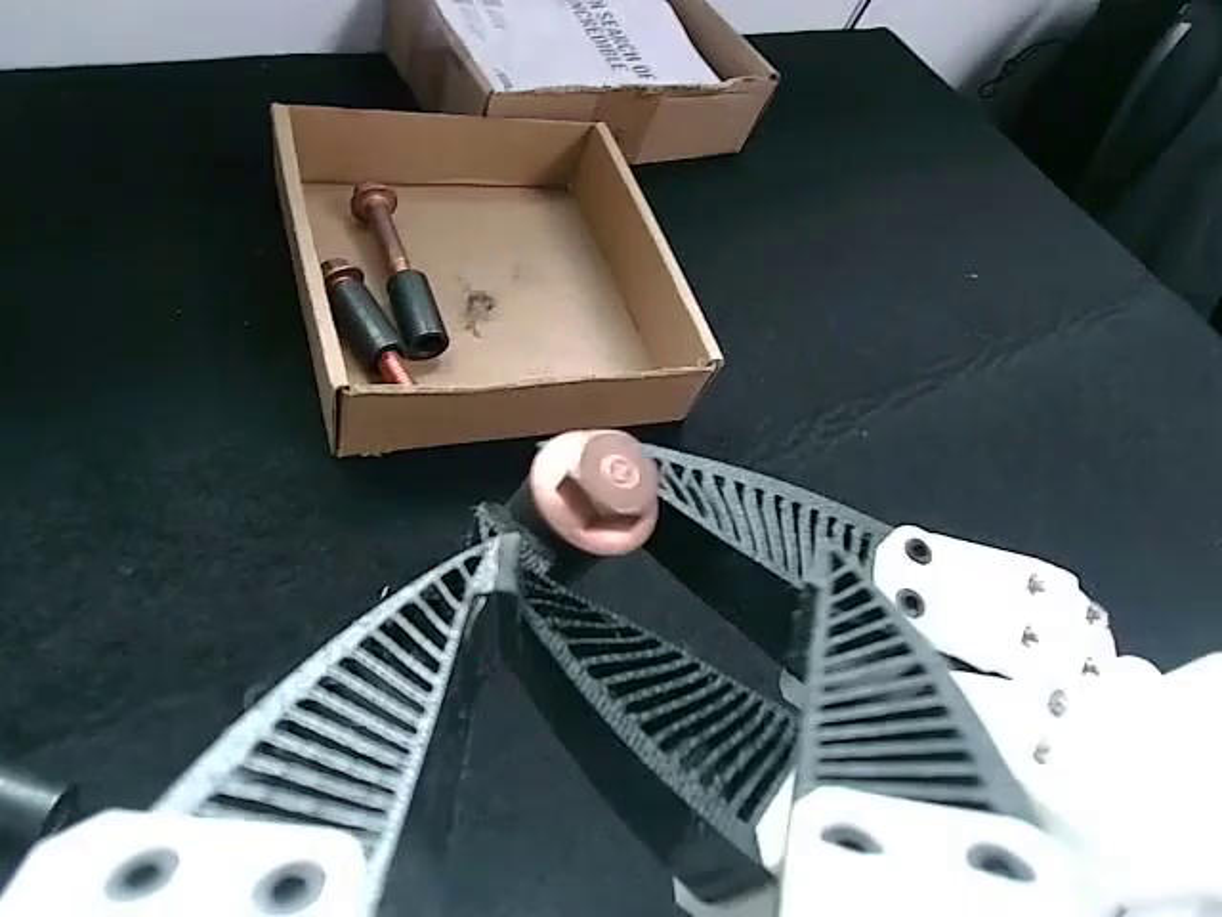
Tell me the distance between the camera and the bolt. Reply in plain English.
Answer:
From where the picture was taken, the bolt is about 4.9 in away.
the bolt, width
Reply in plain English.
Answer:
The bolt is roughly 0.8 in across.
